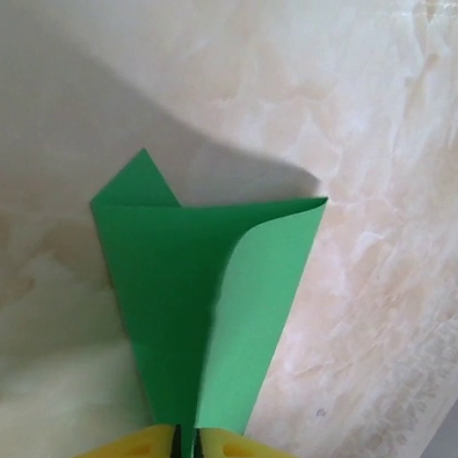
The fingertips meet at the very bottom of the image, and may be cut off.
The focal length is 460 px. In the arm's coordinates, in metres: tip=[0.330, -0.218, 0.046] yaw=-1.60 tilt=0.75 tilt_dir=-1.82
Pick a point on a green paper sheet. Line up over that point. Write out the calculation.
Green paper sheet: at (206, 277)
Going straight down, the gripper lands at: (101, 365)
Gap right in the image: about 0.021 m
Gap up in the image: about 0.025 m
Image right, in the arm's axes = (cos(yaw), sin(yaw)) = (cos(-1.60), sin(-1.60)) = (-0.029, -1.000)
Image up, in the arm's axes = (-sin(yaw), cos(yaw)) = (1.000, -0.029)
Move = gap right * image right + gap up * image up = 0.021 * (-0.029, -1.000) + 0.025 * (1.000, -0.029) = (0.024, -0.022) m
Target = tip + move = (0.330, -0.218) + (0.024, -0.022) = (0.354, -0.240) m
Distance to move = sqrt(0.024^2 + (-0.022)^2) = 0.033 m
Lined up before moving (within 0.02 m)? 0.033 >= 0.02, so no
